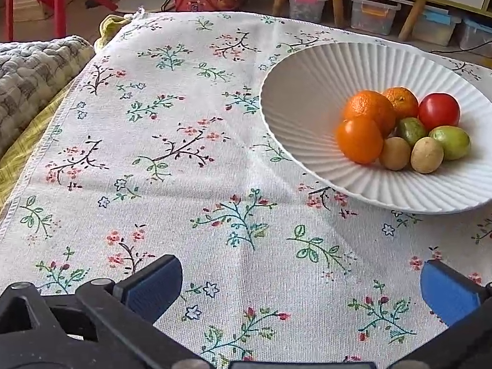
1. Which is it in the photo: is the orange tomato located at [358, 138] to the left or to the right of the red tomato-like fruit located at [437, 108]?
left
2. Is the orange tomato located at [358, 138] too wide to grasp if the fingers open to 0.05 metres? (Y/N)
N
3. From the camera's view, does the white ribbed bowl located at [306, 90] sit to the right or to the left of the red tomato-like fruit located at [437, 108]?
left
